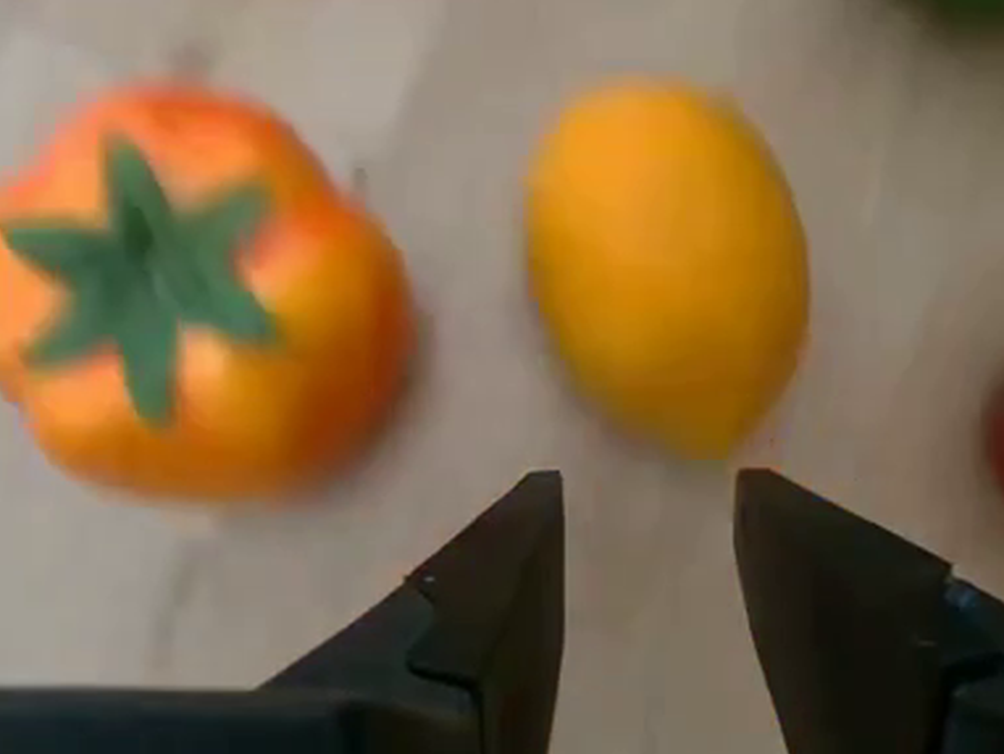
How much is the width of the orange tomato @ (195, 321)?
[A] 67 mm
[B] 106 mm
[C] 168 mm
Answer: A
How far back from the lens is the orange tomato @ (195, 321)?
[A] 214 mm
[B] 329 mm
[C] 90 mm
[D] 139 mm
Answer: D
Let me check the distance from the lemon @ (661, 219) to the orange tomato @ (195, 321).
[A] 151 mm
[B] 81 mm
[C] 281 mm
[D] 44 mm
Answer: B
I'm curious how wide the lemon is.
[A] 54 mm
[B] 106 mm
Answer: A
